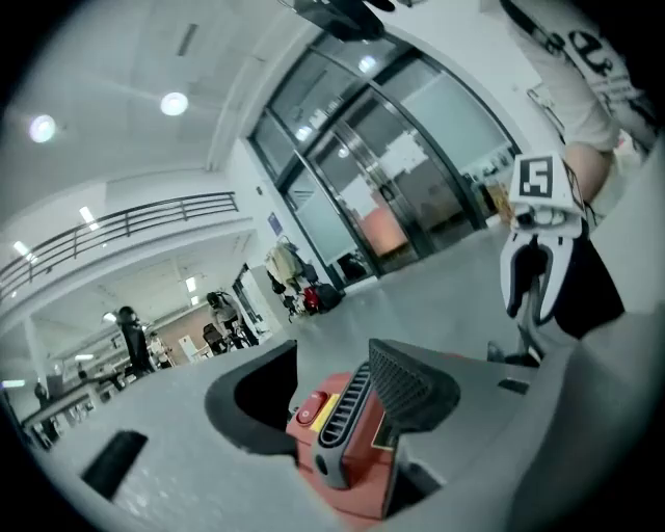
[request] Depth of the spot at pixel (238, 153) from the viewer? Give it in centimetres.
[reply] 312.6 centimetres
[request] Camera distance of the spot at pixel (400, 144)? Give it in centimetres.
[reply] 172.8 centimetres
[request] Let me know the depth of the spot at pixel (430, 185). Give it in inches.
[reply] 68.2 inches
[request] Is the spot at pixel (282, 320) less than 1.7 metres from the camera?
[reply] Nope
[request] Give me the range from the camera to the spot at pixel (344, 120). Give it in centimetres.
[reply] 194.9 centimetres
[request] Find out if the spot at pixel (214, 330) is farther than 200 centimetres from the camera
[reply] Yep
